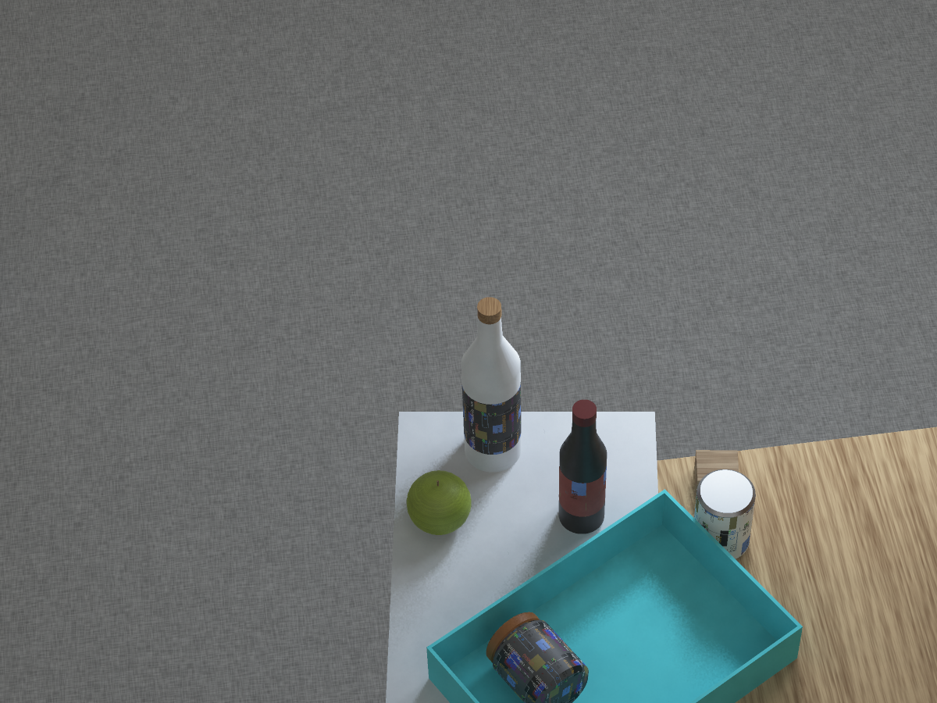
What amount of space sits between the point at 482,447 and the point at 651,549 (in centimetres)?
25.9

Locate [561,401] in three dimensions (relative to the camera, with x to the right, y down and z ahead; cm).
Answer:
(17.0, 9.3, 418.6)

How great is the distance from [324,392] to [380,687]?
0.636 metres

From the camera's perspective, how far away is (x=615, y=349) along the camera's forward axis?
4259 mm

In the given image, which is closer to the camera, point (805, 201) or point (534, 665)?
point (534, 665)

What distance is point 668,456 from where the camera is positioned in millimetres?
4104

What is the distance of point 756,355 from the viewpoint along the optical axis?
4242 mm

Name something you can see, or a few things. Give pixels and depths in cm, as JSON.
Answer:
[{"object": "jar", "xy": [536, 661], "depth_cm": 274.5}]

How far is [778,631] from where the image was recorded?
9.299 feet

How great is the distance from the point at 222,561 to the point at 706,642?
1.347 metres

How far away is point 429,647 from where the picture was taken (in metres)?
2.776

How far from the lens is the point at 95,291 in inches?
172.30

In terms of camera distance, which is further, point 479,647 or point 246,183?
point 246,183

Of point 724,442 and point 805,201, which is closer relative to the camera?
point 724,442

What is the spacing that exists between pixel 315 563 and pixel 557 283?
0.767 metres

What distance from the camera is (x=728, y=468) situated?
2.974 meters

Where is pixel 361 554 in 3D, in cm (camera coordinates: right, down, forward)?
(-18.7, 35.6, 398.8)

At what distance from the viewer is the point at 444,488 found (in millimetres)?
2919
